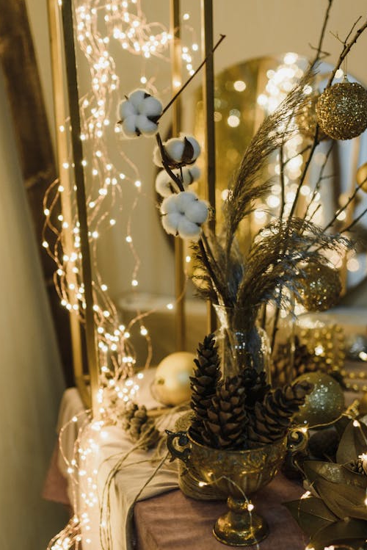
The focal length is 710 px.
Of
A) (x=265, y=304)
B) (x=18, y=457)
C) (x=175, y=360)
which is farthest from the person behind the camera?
(x=18, y=457)

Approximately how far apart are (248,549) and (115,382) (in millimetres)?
651

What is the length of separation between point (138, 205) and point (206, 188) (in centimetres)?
60

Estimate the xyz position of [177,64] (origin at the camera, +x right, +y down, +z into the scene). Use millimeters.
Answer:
(-12, -467, 1625)

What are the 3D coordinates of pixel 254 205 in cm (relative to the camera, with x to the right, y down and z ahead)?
(12, -12, 119)

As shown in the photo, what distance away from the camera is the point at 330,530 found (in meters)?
0.99

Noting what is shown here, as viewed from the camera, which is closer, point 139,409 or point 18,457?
point 139,409

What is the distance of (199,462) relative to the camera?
1000 millimetres

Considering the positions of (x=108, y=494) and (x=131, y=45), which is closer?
(x=108, y=494)

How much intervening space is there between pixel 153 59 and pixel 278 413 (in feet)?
4.53

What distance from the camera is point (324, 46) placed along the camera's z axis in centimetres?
197

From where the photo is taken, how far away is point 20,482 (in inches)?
70.4

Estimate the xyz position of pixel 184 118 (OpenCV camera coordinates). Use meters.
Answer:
(0.00, -0.44, 2.04)

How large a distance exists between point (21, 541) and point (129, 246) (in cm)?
90

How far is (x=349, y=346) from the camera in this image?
5.78 ft

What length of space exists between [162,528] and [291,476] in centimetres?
25

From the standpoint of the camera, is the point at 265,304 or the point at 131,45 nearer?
the point at 265,304

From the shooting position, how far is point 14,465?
1.77 metres

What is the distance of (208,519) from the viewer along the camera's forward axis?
1099mm

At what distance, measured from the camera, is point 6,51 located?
1.74m

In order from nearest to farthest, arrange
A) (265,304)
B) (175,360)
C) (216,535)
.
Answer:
(216,535) < (265,304) < (175,360)

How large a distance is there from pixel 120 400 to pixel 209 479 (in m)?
0.56

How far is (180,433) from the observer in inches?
39.6
